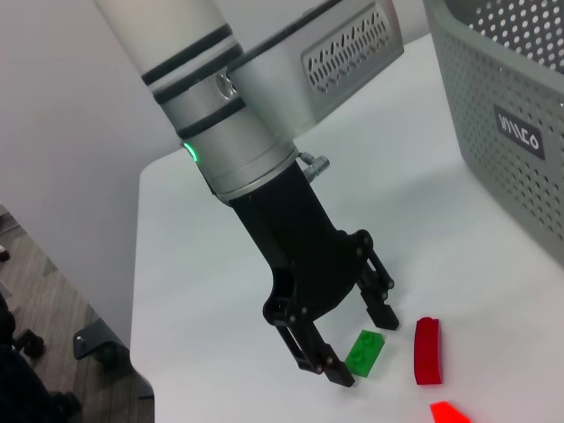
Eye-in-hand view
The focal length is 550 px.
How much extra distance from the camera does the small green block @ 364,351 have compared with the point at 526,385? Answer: 5.3 cm.
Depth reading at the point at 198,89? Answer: 28.4 cm.
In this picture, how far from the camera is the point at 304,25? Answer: 26.3 cm.
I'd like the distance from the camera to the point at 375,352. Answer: 37.8 cm.
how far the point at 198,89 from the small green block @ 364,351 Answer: 21.1 cm.
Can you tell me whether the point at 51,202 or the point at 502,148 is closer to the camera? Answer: The point at 502,148.
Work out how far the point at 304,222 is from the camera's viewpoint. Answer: 31.9 cm.
